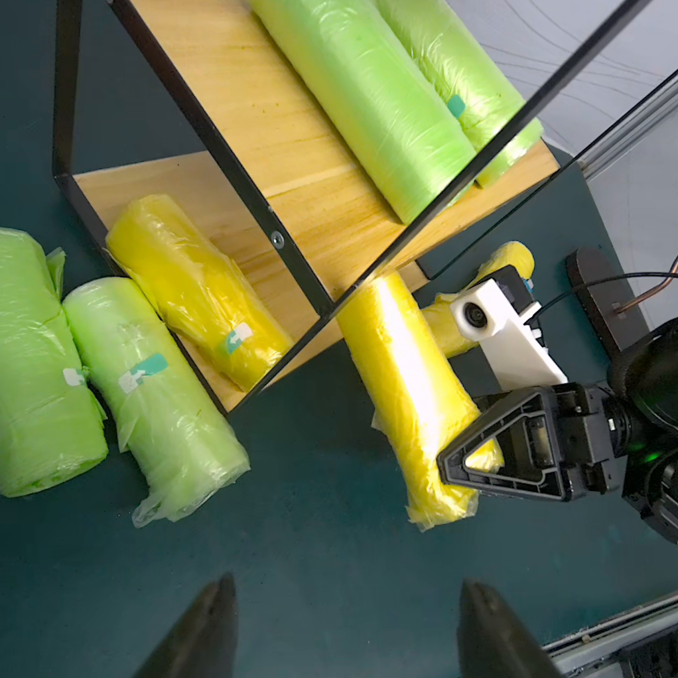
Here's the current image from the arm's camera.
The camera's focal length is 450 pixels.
Prompt: The distance from the gripper fingertips to the lime green roll seen at <41, 414> is what?
A: 0.36 metres
B: 0.11 metres
C: 0.65 metres
D: 0.20 metres
Response: D

Prompt: State whether the yellow roll seen at <196, 288> appears left or right of the gripper.
A: left
B: right
Response: A

Prompt: what is distance of the yellow roll seen at <196, 288> to the camera
A: 0.16 metres
B: 0.48 metres
C: 0.28 metres
D: 0.09 metres
Response: C

